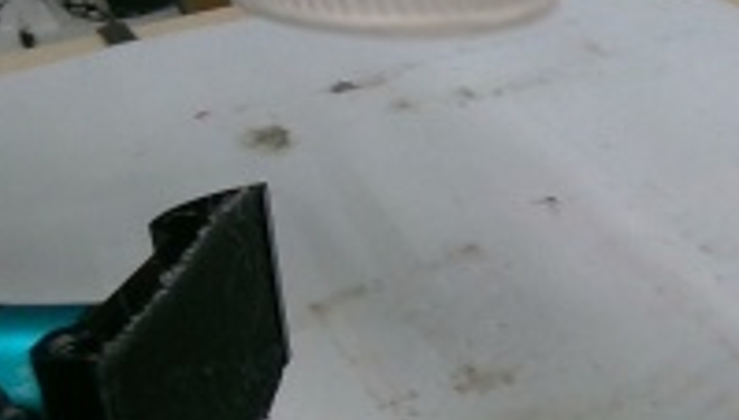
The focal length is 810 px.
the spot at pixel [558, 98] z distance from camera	17.7 inches
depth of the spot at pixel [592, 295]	12.1 inches
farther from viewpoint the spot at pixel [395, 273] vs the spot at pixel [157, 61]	the spot at pixel [157, 61]
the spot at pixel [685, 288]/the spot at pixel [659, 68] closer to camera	the spot at pixel [685, 288]
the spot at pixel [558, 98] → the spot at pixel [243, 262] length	14.9 inches
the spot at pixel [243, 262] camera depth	3.8 inches
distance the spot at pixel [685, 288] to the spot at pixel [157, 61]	14.5 inches
